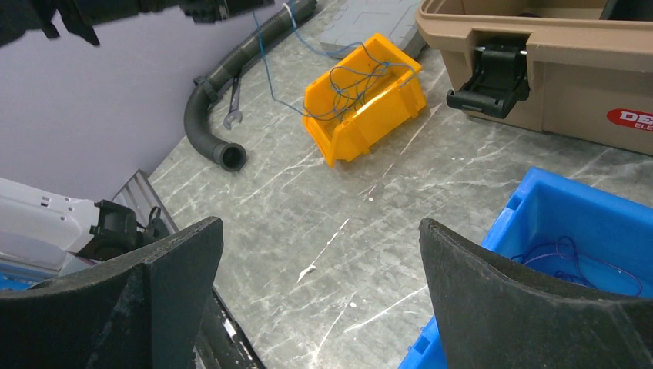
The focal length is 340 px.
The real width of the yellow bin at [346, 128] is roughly 0.131 metres.
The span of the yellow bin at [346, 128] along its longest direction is 0.188 metres.
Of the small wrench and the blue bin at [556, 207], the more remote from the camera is the small wrench.
